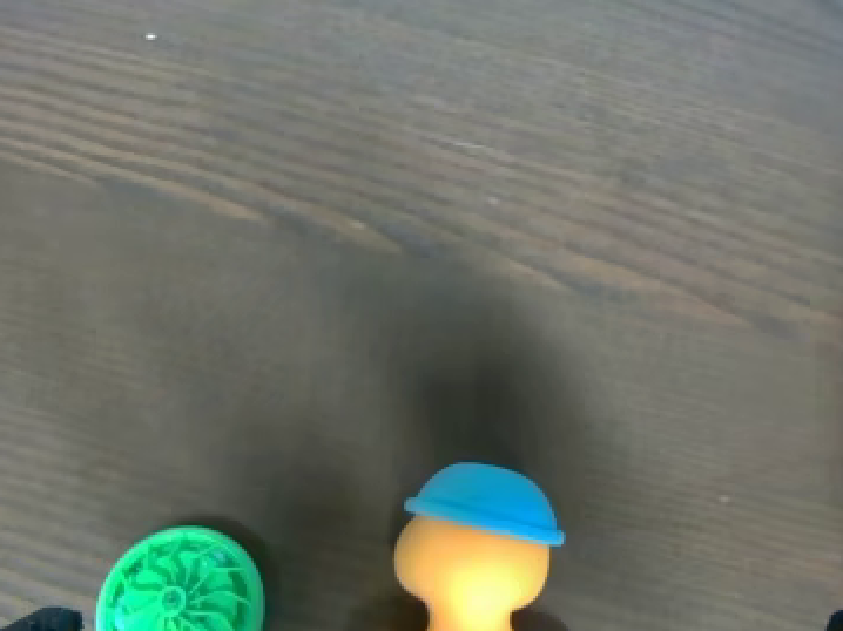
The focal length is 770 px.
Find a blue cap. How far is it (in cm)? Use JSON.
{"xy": [477, 496], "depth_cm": 24.7}
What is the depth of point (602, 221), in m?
0.358
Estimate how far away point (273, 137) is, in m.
0.356
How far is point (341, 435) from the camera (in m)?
0.299
